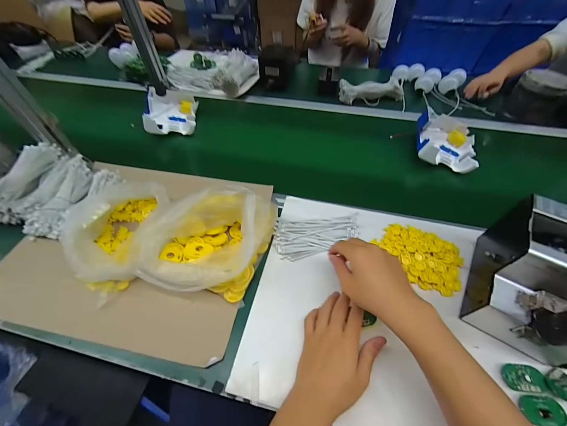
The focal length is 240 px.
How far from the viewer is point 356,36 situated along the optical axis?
1.00 m

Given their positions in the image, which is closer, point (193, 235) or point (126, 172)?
point (193, 235)

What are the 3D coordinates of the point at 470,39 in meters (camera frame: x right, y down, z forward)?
(1.098, -1.020, 1.418)

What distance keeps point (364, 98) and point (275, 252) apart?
64.0cm

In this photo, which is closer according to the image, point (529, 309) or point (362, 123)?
point (529, 309)

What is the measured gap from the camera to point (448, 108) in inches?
31.49

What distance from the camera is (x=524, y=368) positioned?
1.146 ft

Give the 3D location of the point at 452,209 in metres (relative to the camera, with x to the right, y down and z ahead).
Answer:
(0.474, -0.011, 0.677)

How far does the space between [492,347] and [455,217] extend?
38.8 cm

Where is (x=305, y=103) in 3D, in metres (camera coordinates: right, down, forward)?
(0.076, -0.382, 0.842)

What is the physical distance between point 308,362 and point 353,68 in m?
1.27

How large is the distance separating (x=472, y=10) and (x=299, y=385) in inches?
77.95

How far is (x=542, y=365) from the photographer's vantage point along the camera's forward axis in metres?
0.36

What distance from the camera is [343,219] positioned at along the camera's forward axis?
1.664 ft

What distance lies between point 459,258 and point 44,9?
216.1 cm

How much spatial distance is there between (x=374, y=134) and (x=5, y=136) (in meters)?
1.70

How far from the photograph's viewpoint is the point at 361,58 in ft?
3.71

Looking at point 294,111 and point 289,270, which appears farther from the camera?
point 294,111

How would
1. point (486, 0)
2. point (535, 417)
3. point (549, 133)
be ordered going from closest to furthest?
1. point (535, 417)
2. point (549, 133)
3. point (486, 0)

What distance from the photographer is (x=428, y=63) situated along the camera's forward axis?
5.125 feet

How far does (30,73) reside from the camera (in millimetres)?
1012

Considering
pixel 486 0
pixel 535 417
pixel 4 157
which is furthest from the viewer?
pixel 486 0

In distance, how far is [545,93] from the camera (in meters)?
0.69
